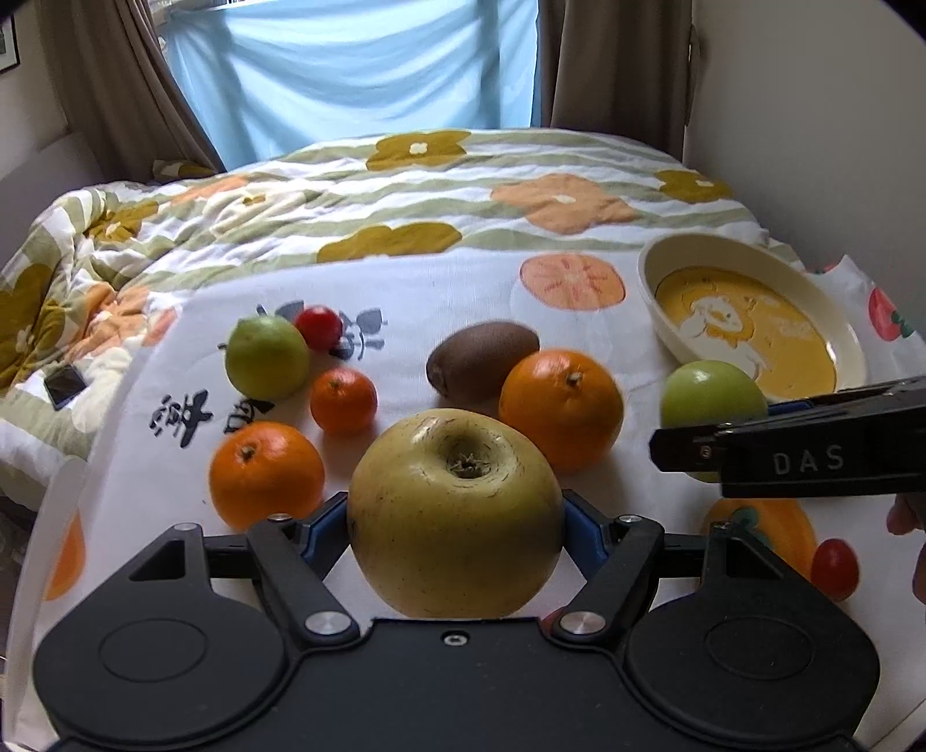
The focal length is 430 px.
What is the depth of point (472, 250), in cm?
65.7
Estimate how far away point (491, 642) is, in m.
0.059
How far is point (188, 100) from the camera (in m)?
1.067
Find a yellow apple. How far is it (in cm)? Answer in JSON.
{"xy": [454, 514], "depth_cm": 10.3}
